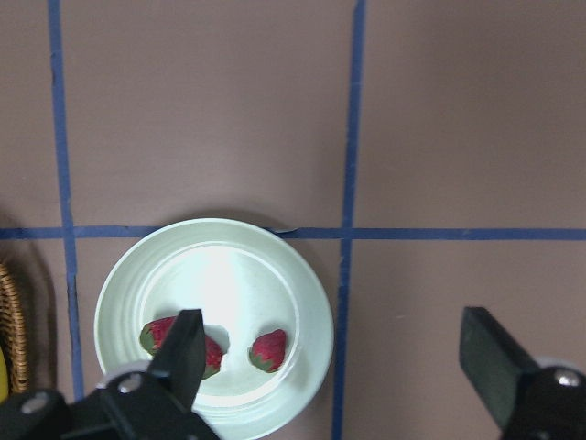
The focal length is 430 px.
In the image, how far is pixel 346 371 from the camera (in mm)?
381

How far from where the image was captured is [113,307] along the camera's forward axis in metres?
0.357

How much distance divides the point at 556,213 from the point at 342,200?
6.97 inches

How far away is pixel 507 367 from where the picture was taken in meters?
0.112

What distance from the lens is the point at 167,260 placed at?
35.9 centimetres

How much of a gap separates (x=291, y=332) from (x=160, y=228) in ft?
0.467

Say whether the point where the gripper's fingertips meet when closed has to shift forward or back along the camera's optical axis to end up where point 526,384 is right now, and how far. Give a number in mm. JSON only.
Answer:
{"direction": "back", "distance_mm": 52}

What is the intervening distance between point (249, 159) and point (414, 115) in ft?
0.451

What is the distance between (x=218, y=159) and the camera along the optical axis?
35.2 centimetres

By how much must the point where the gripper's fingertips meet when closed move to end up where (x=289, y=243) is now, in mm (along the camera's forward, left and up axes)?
(203, 20, 18)

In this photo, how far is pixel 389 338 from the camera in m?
0.375

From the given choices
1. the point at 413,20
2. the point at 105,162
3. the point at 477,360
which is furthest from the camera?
the point at 105,162

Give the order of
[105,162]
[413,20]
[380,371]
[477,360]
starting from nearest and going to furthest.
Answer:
[477,360] < [413,20] < [105,162] < [380,371]

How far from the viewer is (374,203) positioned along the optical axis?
0.356m

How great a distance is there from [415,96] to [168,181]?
21.2 cm

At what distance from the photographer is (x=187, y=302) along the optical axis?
368mm

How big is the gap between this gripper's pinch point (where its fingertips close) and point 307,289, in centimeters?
19.7

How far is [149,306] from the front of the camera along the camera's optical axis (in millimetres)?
368

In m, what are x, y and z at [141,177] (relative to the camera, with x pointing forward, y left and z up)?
(0.356, 0.132, 0.034)

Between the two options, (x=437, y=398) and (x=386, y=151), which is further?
(x=437, y=398)

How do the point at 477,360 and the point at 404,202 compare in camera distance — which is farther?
the point at 404,202

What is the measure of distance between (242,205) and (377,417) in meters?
0.227

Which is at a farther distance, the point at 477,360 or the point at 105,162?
the point at 105,162

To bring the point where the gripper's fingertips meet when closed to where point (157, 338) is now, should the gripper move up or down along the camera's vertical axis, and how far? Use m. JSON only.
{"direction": "down", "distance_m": 0.058}

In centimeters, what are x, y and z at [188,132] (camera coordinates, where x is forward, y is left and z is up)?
(34.9, 9.1, 7.0)

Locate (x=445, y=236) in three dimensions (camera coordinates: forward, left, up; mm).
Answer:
(359, -122, -15)

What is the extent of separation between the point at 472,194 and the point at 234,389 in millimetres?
264
